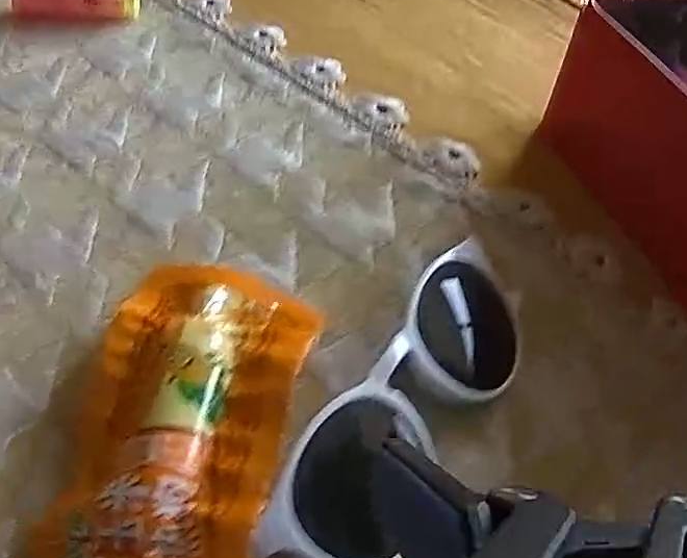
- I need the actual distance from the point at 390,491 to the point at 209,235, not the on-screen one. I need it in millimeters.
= 147
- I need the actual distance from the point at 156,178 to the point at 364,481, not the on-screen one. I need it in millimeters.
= 140
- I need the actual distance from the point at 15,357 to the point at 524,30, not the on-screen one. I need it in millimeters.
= 300
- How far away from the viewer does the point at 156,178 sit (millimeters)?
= 276
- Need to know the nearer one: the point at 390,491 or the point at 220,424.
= point at 390,491
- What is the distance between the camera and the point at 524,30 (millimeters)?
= 387
